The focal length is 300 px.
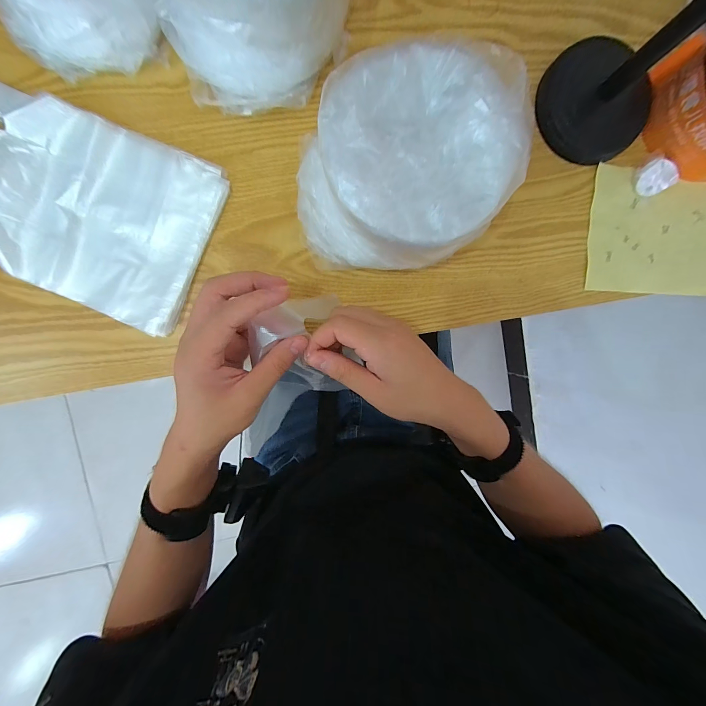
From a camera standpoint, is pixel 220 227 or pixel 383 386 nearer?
pixel 383 386

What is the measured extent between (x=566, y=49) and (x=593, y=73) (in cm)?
3.5

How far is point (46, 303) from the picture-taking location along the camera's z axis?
288 millimetres

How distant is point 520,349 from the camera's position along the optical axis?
108.5 centimetres

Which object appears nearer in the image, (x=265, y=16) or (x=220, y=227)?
(x=265, y=16)

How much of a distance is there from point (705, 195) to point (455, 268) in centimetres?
30.1

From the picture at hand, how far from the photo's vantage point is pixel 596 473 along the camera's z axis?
0.868 metres

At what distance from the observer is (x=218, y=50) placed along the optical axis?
24.4 centimetres

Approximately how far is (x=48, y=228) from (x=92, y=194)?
49mm

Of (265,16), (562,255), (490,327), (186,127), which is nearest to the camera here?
(265,16)

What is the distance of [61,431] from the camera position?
4.202 feet

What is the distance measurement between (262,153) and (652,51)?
34.2 centimetres

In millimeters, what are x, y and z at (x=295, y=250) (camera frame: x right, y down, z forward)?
(-56, -100, 296)

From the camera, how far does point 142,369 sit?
0.973 ft

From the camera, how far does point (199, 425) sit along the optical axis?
0.732ft

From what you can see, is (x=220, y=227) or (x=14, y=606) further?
(x=14, y=606)

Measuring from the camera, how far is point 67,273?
0.275 meters

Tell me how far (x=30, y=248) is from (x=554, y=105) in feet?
1.701

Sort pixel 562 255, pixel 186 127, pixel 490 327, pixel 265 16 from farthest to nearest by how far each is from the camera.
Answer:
pixel 490 327, pixel 562 255, pixel 186 127, pixel 265 16

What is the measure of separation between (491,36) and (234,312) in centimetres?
38.1

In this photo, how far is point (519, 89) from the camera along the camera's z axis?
203mm

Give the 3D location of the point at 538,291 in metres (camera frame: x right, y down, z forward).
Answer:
(0.199, -0.066, 0.323)

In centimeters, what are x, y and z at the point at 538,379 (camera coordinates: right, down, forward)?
(63.5, 9.1, 102.9)
